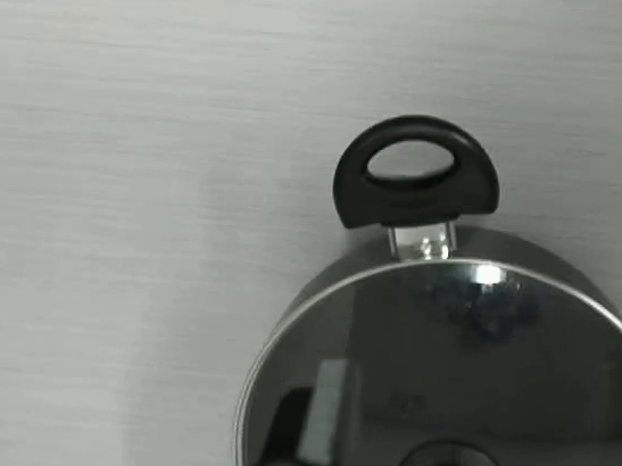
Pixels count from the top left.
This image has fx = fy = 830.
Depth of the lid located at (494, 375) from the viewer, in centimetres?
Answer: 43.6cm or so.
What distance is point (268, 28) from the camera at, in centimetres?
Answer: I'd estimate 51.9cm.
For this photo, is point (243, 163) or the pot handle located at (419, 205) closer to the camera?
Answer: The pot handle located at (419, 205) sits closer.
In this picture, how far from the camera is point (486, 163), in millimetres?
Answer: 402mm.
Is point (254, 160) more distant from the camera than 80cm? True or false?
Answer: False.
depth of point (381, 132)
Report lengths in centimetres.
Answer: Depth: 40.7cm.
